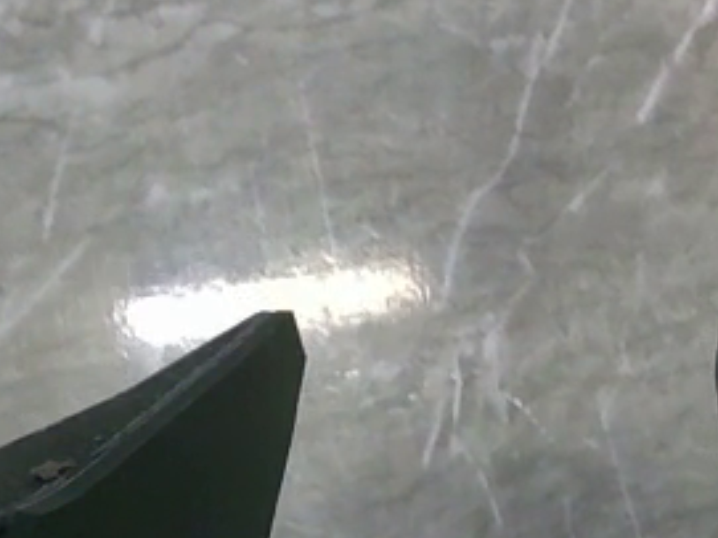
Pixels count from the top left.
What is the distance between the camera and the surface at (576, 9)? Roughly 0.389 m from the viewpoint.
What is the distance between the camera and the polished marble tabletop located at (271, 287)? Roughly 0.380 m from the viewpoint.
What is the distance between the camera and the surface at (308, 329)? Roughly 0.378 m from the viewpoint.
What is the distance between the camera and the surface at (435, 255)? Roughly 0.379 m from the viewpoint.
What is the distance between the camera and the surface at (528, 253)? Roughly 0.379 m from the viewpoint.
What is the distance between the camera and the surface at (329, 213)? Roughly 0.382 m from the viewpoint.
